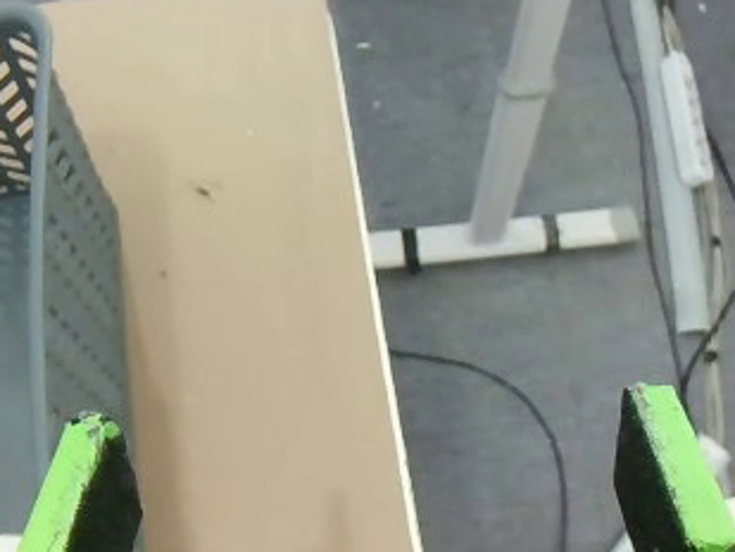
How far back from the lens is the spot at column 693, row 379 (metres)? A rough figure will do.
1.10
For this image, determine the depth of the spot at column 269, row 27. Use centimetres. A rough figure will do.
48
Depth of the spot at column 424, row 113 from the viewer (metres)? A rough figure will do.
1.29
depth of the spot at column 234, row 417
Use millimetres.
387
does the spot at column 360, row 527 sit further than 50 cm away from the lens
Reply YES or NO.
NO.
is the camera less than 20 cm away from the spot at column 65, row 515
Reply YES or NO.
YES.
